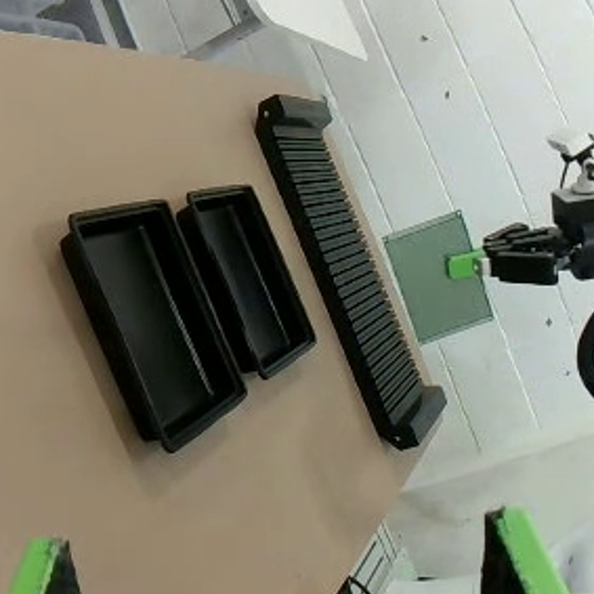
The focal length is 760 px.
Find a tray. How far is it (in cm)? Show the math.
Pixel: (124, 252)
Endpoints: (107, 209), (201, 434)
Apparent size = sqrt((201 - 107)^2 + (434 - 209)^2) = 244 px
Physical size ≈ 19.1 cm
Distance = focal length * physical size / apparent size = 760 * 19.1 / 244 = 59.5 cm
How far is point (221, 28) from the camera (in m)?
2.36
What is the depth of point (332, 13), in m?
1.54
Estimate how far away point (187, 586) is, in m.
0.55
